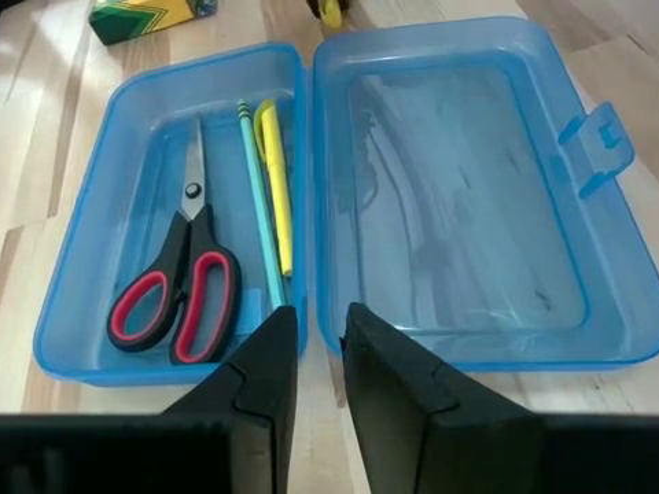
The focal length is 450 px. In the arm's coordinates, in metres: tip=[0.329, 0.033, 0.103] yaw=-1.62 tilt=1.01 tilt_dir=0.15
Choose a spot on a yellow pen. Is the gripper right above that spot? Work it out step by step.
Yellow pen: at (268, 137)
Spot straight below the gripper: (373, 428)
Error right in the picture ≈ -0.041 m
Error up in the picture ≈ 0.174 m
Picture right, in the arm's axes = (cos(yaw), sin(yaw)) = (cos(-1.62), sin(-1.62)) = (-0.049, -0.999)
Picture up, in the arm's axes = (-sin(yaw), cos(yaw)) = (0.999, -0.049)
Move = error right × picture right + error up × picture up = -0.041 × (-0.049, -0.999) + 0.174 × (0.999, -0.049) = (0.176, 0.032) m
Goal = tip + move = (0.329, 0.033) + (0.176, 0.032) = (0.505, 0.065) m
Length of the move = √(0.176² + 0.032²) = 0.179 m
Lined up (within 0.02 m)? 0.179 ≥ 0.02, so no
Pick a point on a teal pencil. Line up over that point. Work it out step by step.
Teal pencil: at (260, 196)
Spot straight below the gripper: (373, 428)
Error right in the picture ≈ -0.047 m
Error up in the picture ≈ 0.131 m
Picture right, in the arm's axes = (cos(yaw), sin(yaw)) = (cos(-1.62), sin(-1.62)) = (-0.049, -0.999)
Picture up, in the arm's axes = (-sin(yaw), cos(yaw)) = (0.999, -0.049)
Move = error right × picture right + error up × picture up = -0.047 × (-0.049, -0.999) + 0.131 × (0.999, -0.049) = (0.133, 0.041) m
Goal = tip + move = (0.329, 0.033) + (0.133, 0.041) = (0.462, 0.074) m
Length of the move = √(0.133² + 0.041²) = 0.139 m
Lined up before moving (within 0.02 m)? 0.139 ≥ 0.02, so no
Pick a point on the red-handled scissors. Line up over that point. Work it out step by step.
Red-handled scissors: at (192, 253)
Spot straight below the gripper: (373, 428)
Error right in the picture ≈ -0.086 m
Error up in the picture ≈ 0.097 m
Picture right, in the arm's axes = (cos(yaw), sin(yaw)) = (cos(-1.62), sin(-1.62)) = (-0.049, -0.999)
Picture up, in the arm's axes = (-sin(yaw), cos(yaw)) = (0.999, -0.049)
Move = error right × picture right + error up × picture up = -0.086 × (-0.049, -0.999) + 0.097 × (0.999, -0.049) = (0.101, 0.081) m
Goal = tip + move = (0.329, 0.033) + (0.101, 0.081) = (0.430, 0.114) m
Length of the move = √(0.101² + 0.081²) = 0.129 m
Lined up before moving (within 0.02 m)? 0.129 ≥ 0.02, so no
